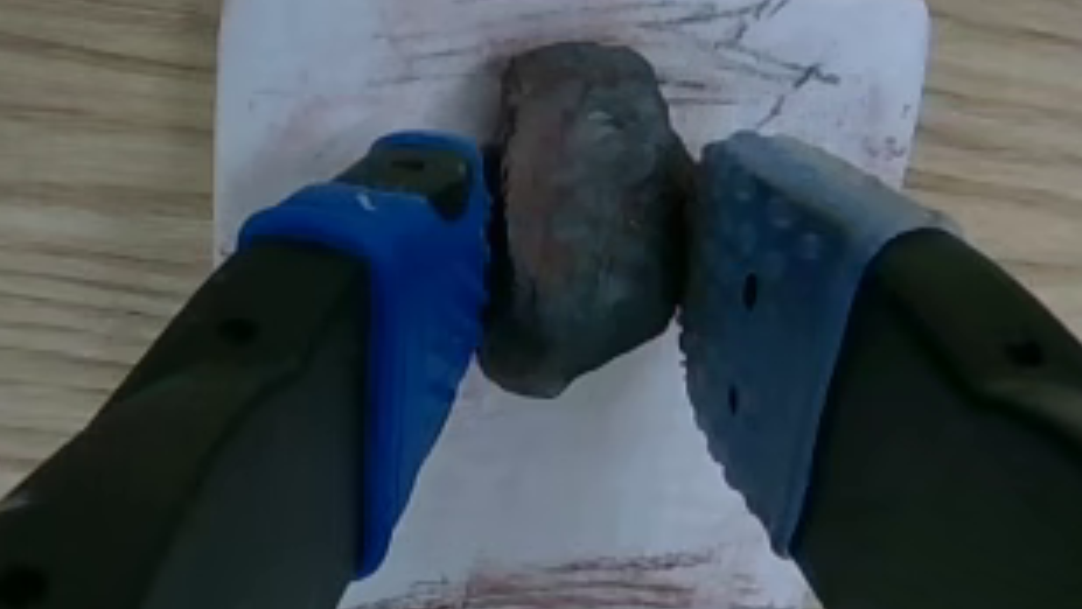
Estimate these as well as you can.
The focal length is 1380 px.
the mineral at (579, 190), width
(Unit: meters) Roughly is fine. About 0.02 meters.
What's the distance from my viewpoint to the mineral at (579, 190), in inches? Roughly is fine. About 5 inches.
